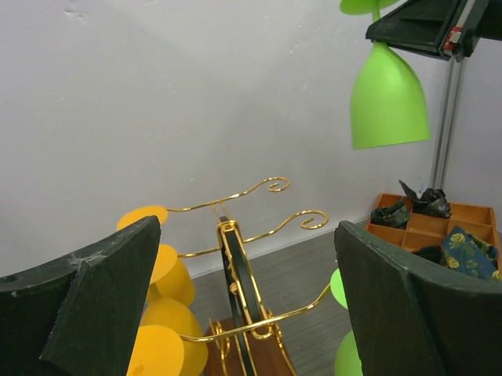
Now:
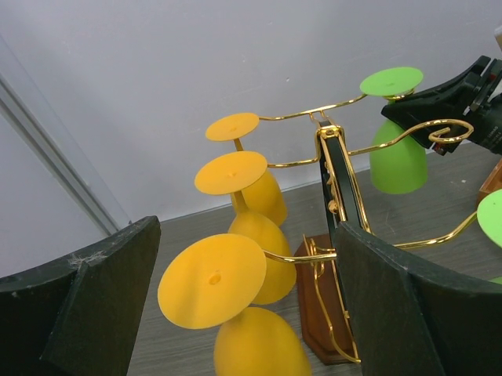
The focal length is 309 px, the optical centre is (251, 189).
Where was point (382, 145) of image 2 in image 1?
[270, 232]
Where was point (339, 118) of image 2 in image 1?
[235, 211]
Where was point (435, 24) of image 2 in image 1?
[302, 143]
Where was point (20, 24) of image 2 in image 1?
out of view
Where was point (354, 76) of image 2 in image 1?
[247, 177]
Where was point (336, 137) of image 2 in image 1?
[233, 230]
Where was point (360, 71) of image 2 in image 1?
[251, 174]
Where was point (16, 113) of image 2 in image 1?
out of view
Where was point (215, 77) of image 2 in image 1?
[125, 175]
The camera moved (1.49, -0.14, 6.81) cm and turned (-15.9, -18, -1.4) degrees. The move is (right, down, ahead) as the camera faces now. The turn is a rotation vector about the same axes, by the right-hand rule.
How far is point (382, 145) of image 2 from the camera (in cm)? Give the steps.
Same point in image 1: (270, 232)
Lens distortion: small
Without the rotation = (270, 232) rotated by (15.9, 18, 1.4) degrees = (373, 147)
Parallax in x = 373 - 382 = -9 px, too small to triangulate
Depth by eye ≈ 41.7 cm
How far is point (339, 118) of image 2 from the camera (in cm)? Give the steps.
Same point in image 1: (235, 211)
Lens distortion: small
Without the rotation = (235, 211) rotated by (15.9, 18, 1.4) degrees = (336, 124)
Parallax in y = 124 - 118 = 6 px, too small to triangulate
Depth by eye ≈ 62.2 cm
